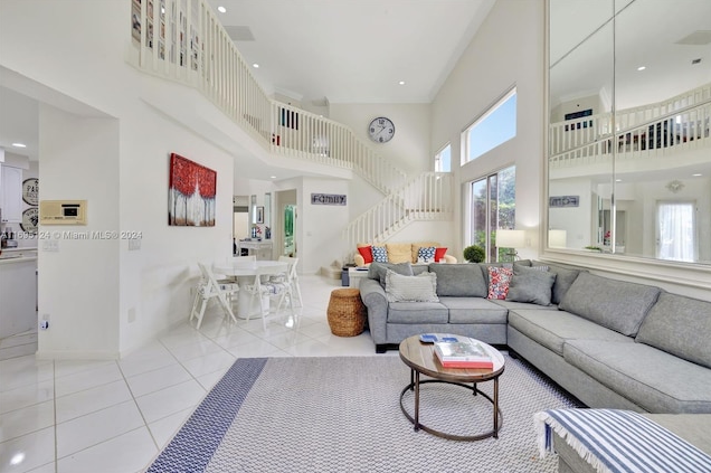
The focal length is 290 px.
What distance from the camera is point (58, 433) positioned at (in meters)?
1.76

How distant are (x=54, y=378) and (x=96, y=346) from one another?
38 centimetres

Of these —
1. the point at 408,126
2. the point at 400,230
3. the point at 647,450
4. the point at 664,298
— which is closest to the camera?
the point at 647,450

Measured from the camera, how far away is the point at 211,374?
2480 millimetres

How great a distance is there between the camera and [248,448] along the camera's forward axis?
1625 mm

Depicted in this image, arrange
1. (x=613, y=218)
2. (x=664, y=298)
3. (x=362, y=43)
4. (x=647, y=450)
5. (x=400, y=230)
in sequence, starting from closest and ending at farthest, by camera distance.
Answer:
(x=647, y=450) < (x=664, y=298) < (x=613, y=218) < (x=362, y=43) < (x=400, y=230)

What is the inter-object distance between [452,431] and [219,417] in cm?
149

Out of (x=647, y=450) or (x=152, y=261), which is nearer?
(x=647, y=450)

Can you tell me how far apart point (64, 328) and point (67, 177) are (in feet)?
4.66

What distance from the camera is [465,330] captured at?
113 inches

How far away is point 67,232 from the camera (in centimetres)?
272

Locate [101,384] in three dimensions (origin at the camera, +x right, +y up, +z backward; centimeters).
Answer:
(-202, -117, -231)

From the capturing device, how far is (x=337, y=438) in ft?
5.60

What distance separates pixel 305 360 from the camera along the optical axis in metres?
2.72

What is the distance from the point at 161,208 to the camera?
3328mm

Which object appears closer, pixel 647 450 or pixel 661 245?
pixel 647 450

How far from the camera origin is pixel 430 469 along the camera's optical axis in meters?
1.50

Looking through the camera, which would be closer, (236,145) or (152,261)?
(152,261)

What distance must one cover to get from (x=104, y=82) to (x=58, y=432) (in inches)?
106

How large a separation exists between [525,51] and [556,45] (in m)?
0.66

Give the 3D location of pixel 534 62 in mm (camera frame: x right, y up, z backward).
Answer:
(2348, 2284, -3765)

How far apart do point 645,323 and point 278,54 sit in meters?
7.47

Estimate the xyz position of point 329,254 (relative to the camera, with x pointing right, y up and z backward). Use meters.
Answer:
(-0.70, -0.47, -7.70)
